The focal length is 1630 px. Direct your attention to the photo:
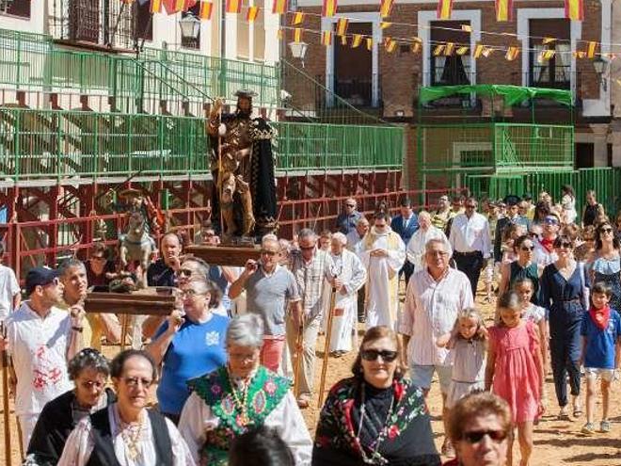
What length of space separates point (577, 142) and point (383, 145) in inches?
329

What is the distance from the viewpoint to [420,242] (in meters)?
20.3

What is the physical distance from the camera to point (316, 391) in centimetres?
1588

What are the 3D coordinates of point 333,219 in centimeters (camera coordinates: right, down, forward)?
(45, -26, 3164)

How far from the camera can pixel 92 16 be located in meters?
29.0

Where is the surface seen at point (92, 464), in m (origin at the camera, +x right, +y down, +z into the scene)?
(-0.90, 0.95, 6.70)

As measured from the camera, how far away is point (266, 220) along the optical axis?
49.3 ft

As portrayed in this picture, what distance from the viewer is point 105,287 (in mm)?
11990

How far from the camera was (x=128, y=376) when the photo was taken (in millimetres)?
6843

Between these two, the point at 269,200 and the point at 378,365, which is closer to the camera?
the point at 378,365

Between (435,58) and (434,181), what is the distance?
506cm

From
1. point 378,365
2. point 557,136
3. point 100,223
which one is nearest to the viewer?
point 378,365

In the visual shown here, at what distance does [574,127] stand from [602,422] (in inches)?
1125

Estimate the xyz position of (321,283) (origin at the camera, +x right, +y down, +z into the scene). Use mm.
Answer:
(104, 490, 15688)

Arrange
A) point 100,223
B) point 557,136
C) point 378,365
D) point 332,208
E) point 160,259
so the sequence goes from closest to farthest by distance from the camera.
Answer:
point 378,365 < point 160,259 < point 100,223 < point 332,208 < point 557,136

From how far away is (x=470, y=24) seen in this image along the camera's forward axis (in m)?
42.3

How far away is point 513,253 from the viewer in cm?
1617

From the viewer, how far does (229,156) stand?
14.7 metres

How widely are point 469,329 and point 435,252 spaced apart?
2.42 feet

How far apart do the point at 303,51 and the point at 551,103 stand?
851 centimetres

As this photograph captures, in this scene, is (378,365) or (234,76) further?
(234,76)

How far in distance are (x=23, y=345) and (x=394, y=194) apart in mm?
26755

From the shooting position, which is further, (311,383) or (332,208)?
(332,208)
